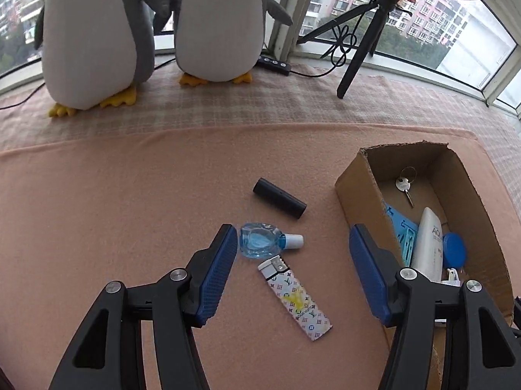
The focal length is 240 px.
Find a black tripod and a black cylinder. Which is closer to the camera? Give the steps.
Black tripod: pixel (360, 47), depth ≈ 31.7 cm
Black cylinder: pixel (280, 198), depth ≈ 21.4 cm
Comparison: 21.4 < 31.7
Answer: black cylinder
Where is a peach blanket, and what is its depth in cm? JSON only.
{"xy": [107, 200], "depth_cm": 17.2}
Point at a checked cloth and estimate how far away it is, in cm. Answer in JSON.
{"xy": [222, 104], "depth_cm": 28.1}
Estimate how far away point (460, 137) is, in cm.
42.4
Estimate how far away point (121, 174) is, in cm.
19.1
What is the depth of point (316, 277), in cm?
19.3
